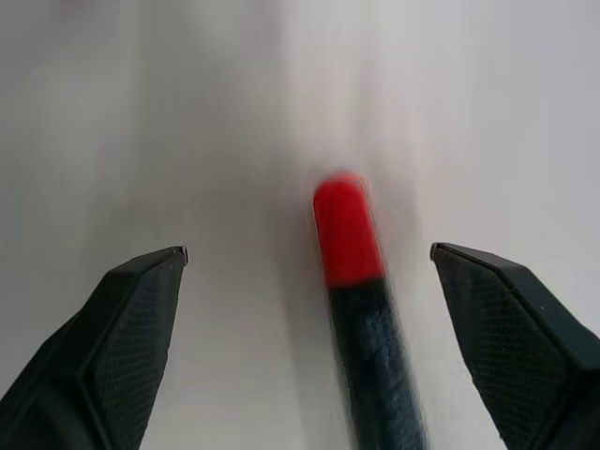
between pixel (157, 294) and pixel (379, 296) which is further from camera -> pixel (379, 296)
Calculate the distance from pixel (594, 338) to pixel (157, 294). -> approximately 81 millimetres
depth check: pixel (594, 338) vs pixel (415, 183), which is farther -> pixel (415, 183)
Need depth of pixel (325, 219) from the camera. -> approximately 110 millimetres
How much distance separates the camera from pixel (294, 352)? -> approximately 108 millimetres
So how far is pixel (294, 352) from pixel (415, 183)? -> approximately 64 millimetres
